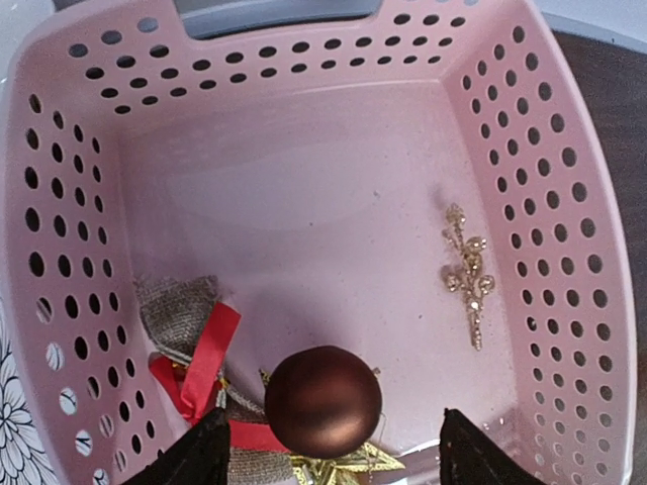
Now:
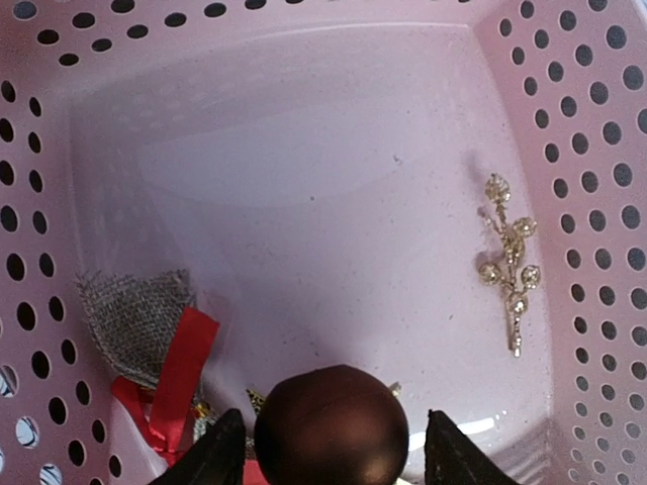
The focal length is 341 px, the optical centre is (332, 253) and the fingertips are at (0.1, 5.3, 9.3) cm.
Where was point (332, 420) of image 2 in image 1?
[321, 381]
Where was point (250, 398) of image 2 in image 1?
[261, 376]
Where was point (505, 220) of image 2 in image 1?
[462, 239]
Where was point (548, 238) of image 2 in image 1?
[502, 254]
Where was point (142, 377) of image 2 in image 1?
[178, 356]
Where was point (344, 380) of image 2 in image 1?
[332, 354]
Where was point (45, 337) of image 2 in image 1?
[107, 321]
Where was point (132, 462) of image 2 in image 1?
[162, 428]
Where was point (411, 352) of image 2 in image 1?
[388, 343]
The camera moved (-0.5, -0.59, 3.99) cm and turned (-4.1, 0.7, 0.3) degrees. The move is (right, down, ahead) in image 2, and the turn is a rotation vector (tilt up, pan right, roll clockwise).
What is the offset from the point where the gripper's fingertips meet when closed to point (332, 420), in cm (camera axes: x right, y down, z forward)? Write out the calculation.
Same point in image 1: (321, 381)
Lens distortion: too large to triangulate
Depth by eye: about 8.3 cm
Right of the camera: about 0.0 cm
Down from the camera: about 4.5 cm
Offset = (right, down, depth) - fingertips = (0.0, 4.5, 8.3) - (0.1, 5.3, 9.3) = (-0.1, -0.8, -1.0) cm
Between the fingers? maybe
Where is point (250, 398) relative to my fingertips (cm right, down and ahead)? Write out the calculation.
Same point in image 1: (261, 376)
Lens distortion: large, but it mostly cancels out here
Without the rotation = (261, 376) rotated by (4.1, -0.7, -0.3) degrees = (259, 350)
Shift in y = 350 - 398 = -48 px
Pixels from centre = 350 - 253 = 97 px
Depth = (focal length * move down - pixels from centre * move ahead) / shift = (341 * (-0.59) - 97 * 3.99) / (-48) = (-201.19 - 387.03) / (-48) = -588.22 / (-48) = 12.3 cm
Right of the camera: about -3.2 cm
Down from the camera: about 5.7 cm
Offset = (right, down, depth) - fingertips = (-3.2, 5.7, 12.3) - (0.1, 5.3, 9.3) = (-3.3, 0.4, 3.0) cm
Between the fingers? no
